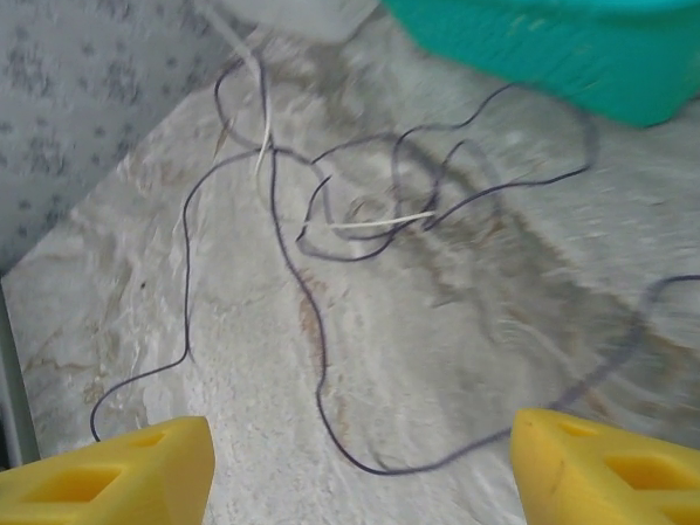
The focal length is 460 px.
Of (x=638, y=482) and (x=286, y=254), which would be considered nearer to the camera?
(x=638, y=482)

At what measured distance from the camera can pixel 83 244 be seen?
1.425 ft

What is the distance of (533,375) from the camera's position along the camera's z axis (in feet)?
0.67

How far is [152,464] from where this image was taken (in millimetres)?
71

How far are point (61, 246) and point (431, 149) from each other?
37.7cm

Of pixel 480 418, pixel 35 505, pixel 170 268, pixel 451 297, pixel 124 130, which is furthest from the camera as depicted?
pixel 124 130

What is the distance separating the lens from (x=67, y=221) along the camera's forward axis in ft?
1.55

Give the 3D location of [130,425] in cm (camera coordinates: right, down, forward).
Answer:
(-14.2, 10.5, 29.5)

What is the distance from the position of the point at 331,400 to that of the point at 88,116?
0.45 m

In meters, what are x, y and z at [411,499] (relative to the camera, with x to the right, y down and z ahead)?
(0.027, 0.105, 0.200)

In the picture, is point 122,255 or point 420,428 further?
point 122,255

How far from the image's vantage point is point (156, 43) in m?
0.52

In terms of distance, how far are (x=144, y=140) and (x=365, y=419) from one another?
402 mm

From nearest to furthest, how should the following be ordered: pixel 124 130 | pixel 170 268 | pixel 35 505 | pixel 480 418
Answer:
pixel 35 505 < pixel 480 418 < pixel 170 268 < pixel 124 130

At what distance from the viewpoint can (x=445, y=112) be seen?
1.013 feet

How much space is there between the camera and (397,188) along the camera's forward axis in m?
0.29

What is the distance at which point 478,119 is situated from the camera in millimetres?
293

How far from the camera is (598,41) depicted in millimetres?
187

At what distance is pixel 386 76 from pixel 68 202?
1.348ft

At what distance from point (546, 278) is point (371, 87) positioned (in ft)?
0.70

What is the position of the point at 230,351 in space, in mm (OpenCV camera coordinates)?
(-76, 56, 289)

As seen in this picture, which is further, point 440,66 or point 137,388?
point 440,66

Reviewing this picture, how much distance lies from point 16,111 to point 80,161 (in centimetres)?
7.6
